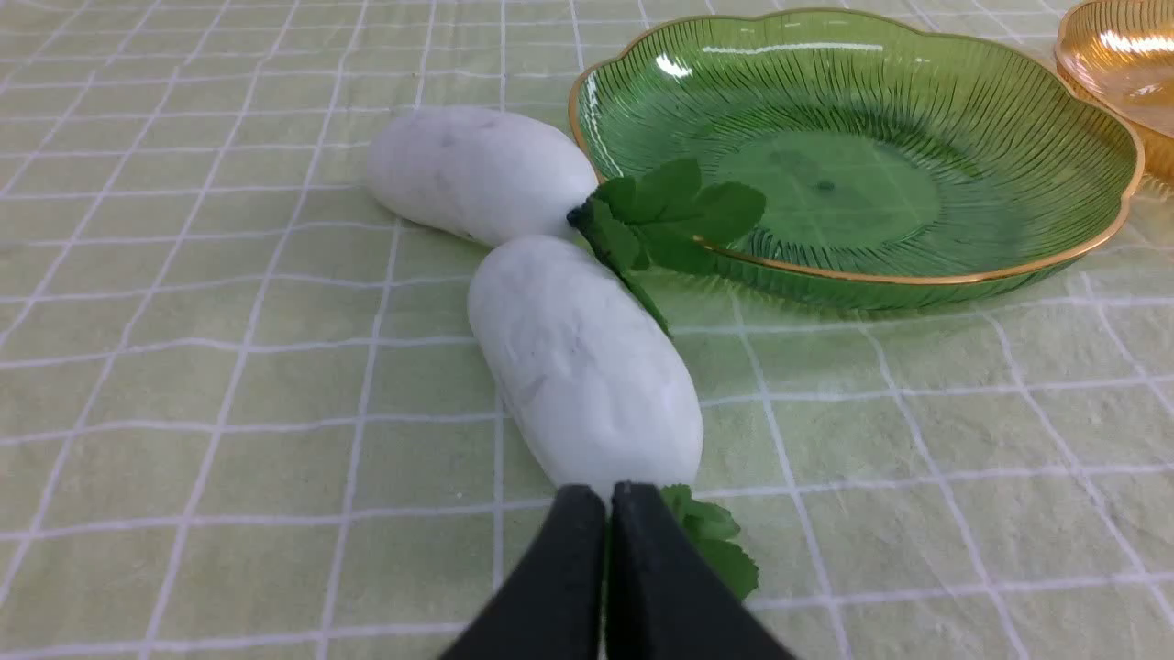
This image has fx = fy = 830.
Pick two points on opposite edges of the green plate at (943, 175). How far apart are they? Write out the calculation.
True span: about 23.4 cm
Opposite edges: (571, 97), (1123, 223)
Apparent span = sqrt((1123 - 571)^2 + (223 - 97)^2) = 566 px
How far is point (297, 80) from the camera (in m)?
0.49
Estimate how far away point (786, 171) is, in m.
0.41
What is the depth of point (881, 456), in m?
0.28
